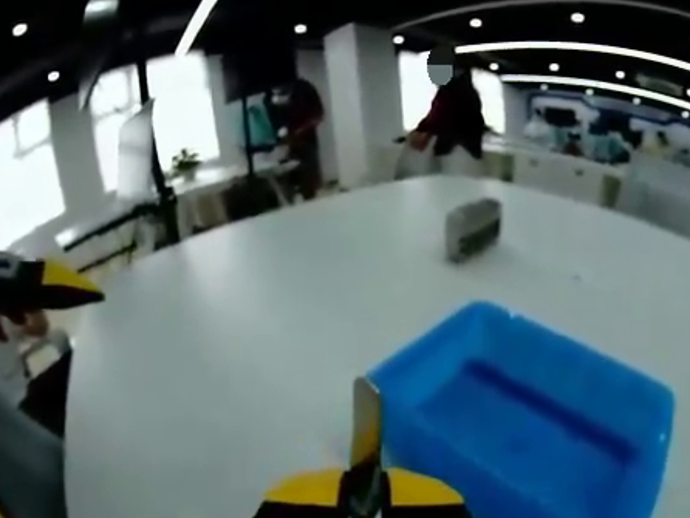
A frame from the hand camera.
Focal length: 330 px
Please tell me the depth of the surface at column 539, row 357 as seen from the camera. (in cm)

19.6 cm.

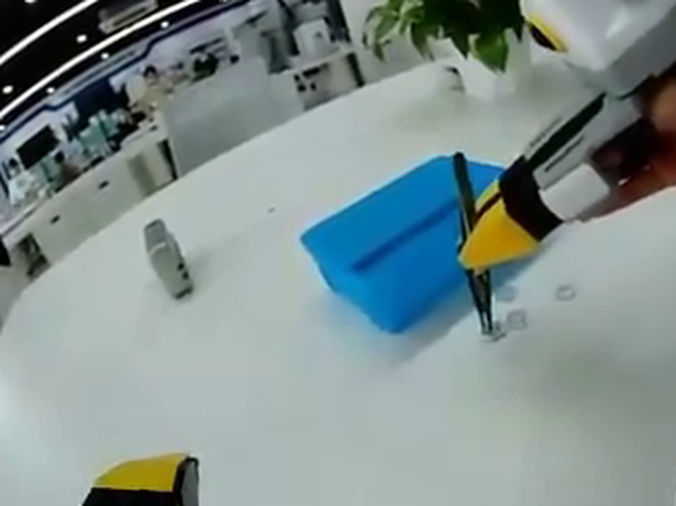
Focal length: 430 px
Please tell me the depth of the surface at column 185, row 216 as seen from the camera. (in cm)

77.7 cm.

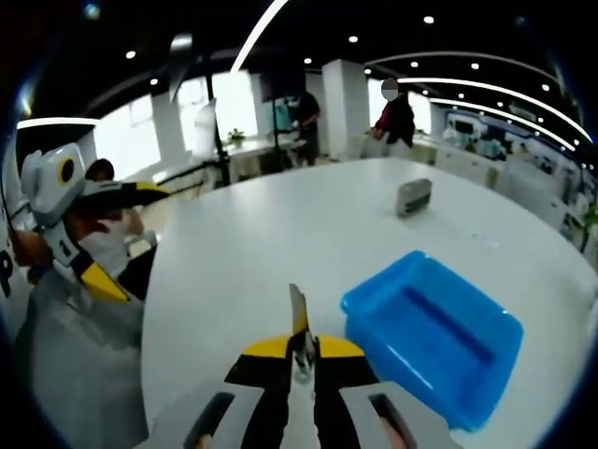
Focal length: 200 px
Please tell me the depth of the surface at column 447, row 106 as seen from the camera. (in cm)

348.6 cm.

